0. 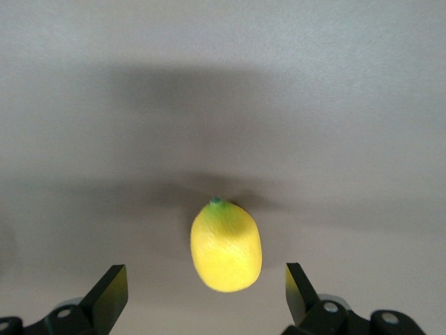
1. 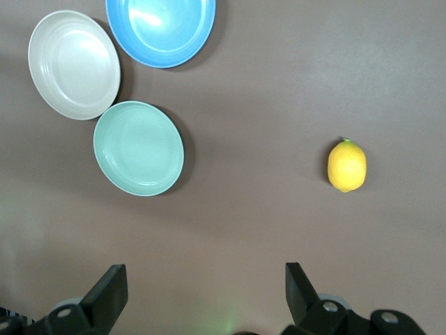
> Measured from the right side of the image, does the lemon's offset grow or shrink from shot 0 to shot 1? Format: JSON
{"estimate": "shrink"}
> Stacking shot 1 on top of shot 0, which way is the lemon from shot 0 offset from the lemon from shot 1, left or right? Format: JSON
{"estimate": "left"}
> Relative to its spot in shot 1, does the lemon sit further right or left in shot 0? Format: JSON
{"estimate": "left"}
